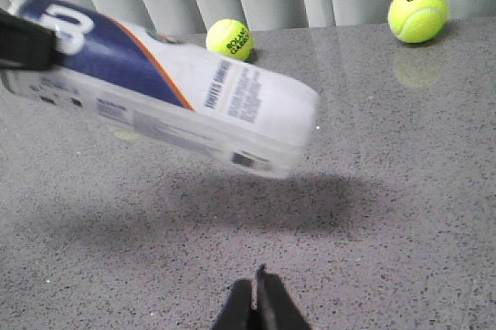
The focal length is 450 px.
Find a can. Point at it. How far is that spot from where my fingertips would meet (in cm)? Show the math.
Where the fingertips would meet: pixel (260, 310), depth ≈ 11.7 cm
Can: pixel (161, 94), depth ≈ 29.3 cm
Ahead = object depth − fingertip depth = 29.3 − 11.7 = 17.6 cm
Right of the fingertips ≈ -6.0 cm
Down from the fingertips ≈ -9.3 cm
Distance = √(ahead² + right² + down²) = √(17.6² + (-6.0)² + (-9.3)²) = 20.8 cm
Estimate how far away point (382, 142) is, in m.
0.444
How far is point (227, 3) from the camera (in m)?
0.789
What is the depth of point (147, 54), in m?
0.292
